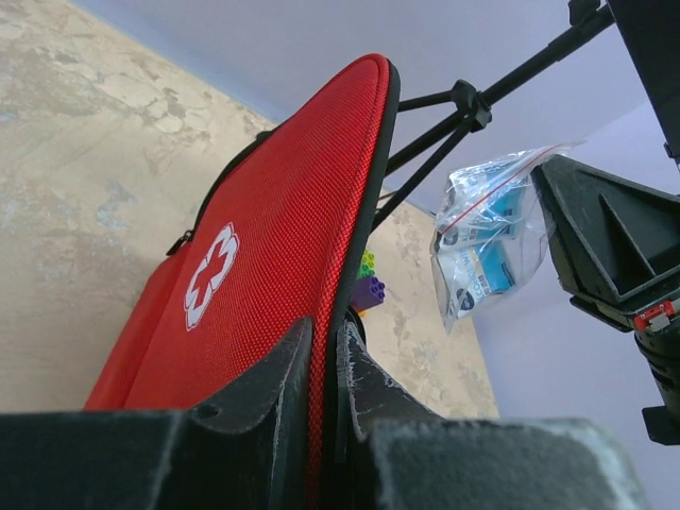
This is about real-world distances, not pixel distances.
the spot at pixel x=345, y=396 to the spot at pixel x=65, y=89 dist - 0.495 meters
the spot at pixel x=65, y=89 depth estimate - 0.425 meters
the spot at pixel x=170, y=479 to the spot at pixel x=87, y=21 straight line - 0.613 meters
the spot at pixel x=170, y=479 observed depth - 0.036 meters
